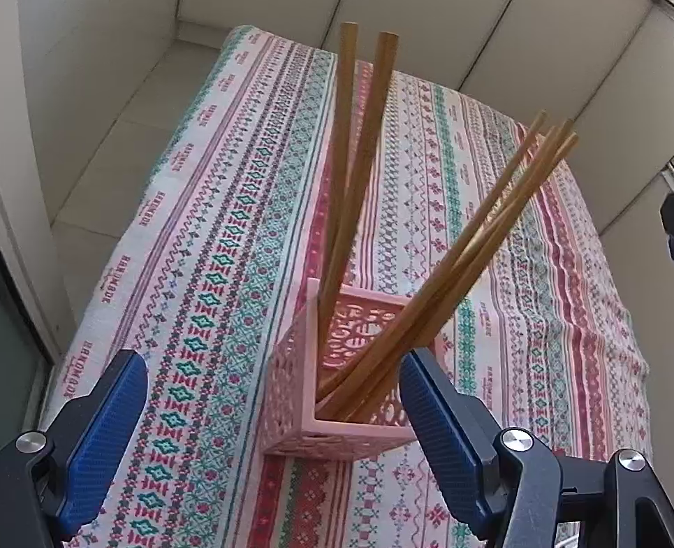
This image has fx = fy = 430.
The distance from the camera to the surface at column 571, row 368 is forty-one centimetres.
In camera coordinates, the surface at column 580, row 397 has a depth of thirty-nine centimetres.
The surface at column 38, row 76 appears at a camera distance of forty-one centimetres.
